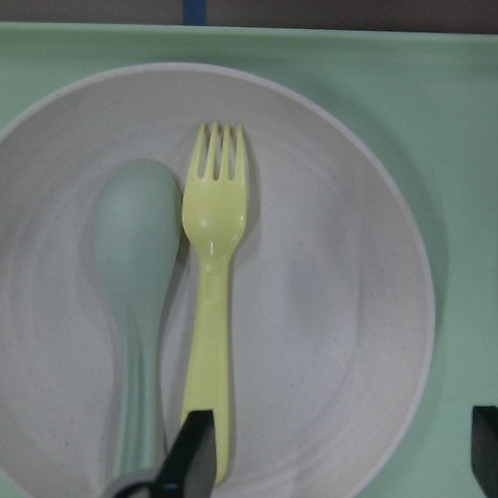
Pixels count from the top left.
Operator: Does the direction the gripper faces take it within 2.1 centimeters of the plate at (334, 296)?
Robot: No.
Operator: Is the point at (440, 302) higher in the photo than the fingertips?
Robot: Yes.
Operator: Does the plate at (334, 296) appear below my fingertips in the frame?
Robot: No.
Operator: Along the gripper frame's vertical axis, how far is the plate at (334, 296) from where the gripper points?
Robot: 3.2 centimeters up.
